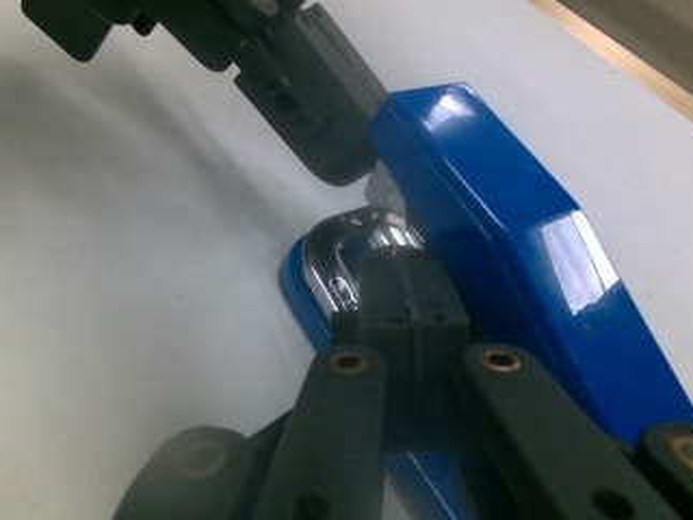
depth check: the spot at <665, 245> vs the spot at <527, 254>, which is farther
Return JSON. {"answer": "spot at <665, 245>"}
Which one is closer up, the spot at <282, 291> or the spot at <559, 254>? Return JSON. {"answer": "spot at <559, 254>"}
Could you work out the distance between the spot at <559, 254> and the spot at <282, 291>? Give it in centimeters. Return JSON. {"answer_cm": 7.4}
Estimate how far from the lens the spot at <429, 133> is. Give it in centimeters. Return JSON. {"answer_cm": 9.5}
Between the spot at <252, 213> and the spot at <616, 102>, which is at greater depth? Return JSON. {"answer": "spot at <616, 102>"}
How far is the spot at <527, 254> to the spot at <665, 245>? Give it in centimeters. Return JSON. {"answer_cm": 14.0}
